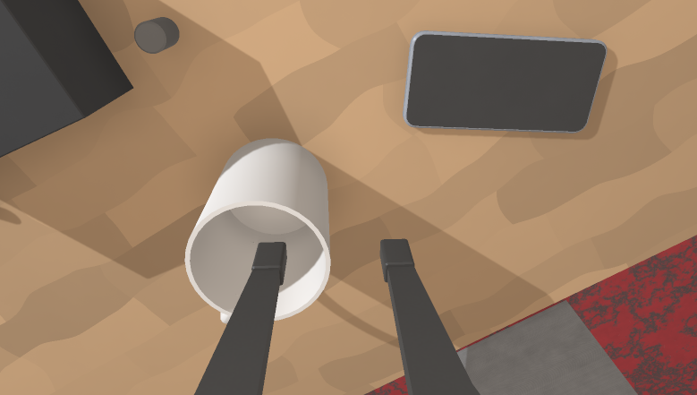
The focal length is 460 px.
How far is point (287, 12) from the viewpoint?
1.100ft

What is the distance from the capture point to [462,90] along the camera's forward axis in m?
0.359

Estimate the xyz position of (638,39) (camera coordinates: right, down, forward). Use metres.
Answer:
(0.225, -0.122, 0.358)

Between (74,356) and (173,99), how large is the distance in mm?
288

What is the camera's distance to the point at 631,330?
69.17 inches

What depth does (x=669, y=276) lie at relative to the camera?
1.654m

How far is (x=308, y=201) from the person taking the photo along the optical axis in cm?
30.0

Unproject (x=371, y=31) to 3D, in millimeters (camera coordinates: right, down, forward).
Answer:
(17, -123, 344)

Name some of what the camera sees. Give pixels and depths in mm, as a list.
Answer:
- cylinder [156, 35]: 304 mm
- mug [242, 228]: 397 mm
- phone [501, 81]: 358 mm

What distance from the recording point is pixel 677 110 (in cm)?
38.5

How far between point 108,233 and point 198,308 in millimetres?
107

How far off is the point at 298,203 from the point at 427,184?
0.499ft

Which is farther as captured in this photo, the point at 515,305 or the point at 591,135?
the point at 515,305

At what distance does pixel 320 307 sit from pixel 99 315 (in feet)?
0.688

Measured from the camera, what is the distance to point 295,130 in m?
0.374

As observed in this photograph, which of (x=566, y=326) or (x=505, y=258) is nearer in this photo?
(x=505, y=258)

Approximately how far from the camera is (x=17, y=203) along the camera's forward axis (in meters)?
0.388

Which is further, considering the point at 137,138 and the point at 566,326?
the point at 566,326
